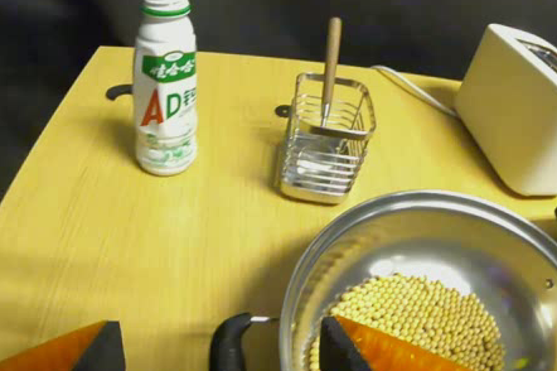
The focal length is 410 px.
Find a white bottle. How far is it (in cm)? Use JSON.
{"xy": [165, 39], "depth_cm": 31.3}
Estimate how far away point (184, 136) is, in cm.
37.7
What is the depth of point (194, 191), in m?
0.388
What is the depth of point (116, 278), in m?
0.299
